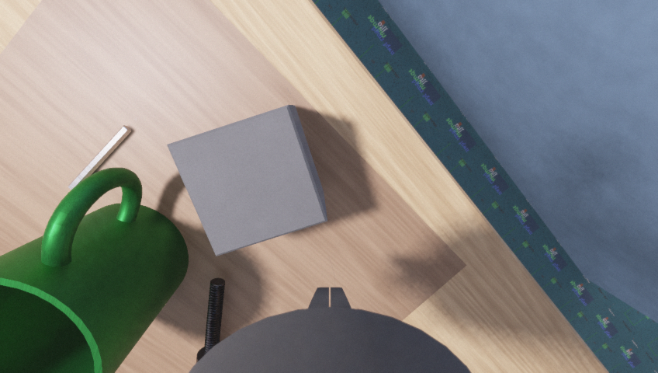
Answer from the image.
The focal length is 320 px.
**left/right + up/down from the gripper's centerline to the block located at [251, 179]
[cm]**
Go 3.7 cm left and 5.1 cm up.

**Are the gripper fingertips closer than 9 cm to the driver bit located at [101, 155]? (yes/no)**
No.

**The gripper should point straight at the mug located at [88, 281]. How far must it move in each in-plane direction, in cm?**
Go 10.3 cm left and 1.0 cm up.

